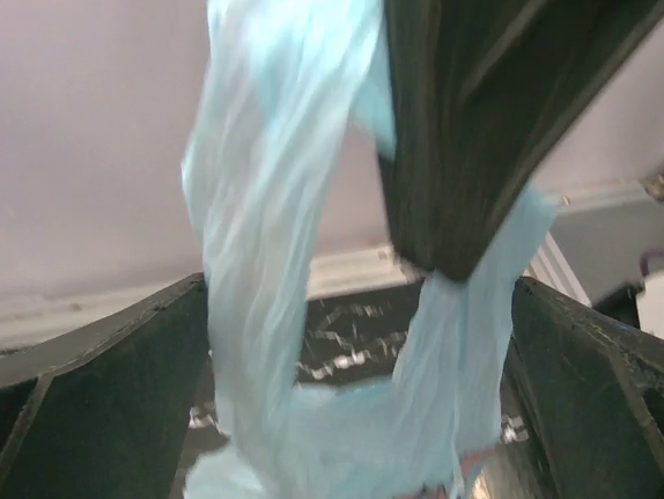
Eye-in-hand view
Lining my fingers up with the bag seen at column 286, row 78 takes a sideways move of 1.4 centimeters to the left.
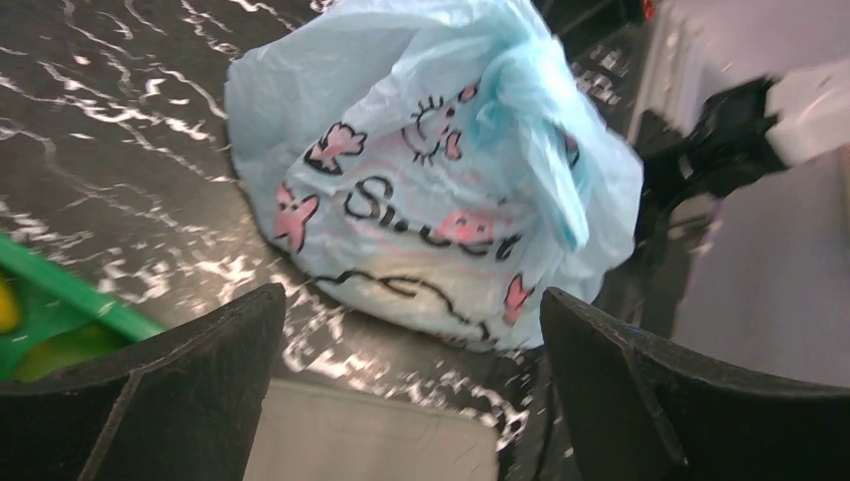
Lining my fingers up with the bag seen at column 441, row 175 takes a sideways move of 1.7 centimeters to the right.
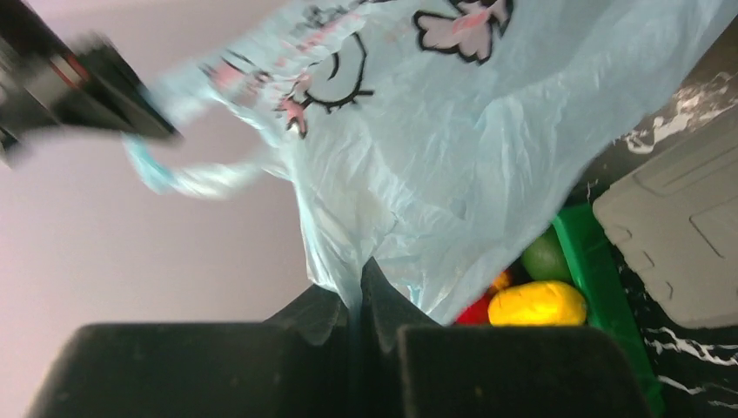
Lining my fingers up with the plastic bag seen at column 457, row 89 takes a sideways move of 4.3 centimeters to the right.
